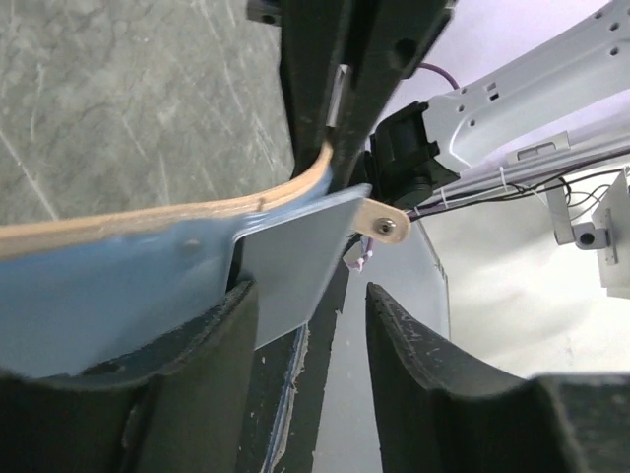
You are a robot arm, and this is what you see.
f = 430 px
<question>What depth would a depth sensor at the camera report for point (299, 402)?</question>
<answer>34.3 centimeters</answer>
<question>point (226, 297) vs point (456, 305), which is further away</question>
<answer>point (456, 305)</answer>
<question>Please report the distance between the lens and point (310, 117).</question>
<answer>14.5 centimeters</answer>
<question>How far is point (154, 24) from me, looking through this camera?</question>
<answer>31.7 centimeters</answer>
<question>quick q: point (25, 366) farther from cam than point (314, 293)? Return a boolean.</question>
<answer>false</answer>
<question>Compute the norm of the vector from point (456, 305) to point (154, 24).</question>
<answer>122.8 centimeters</answer>
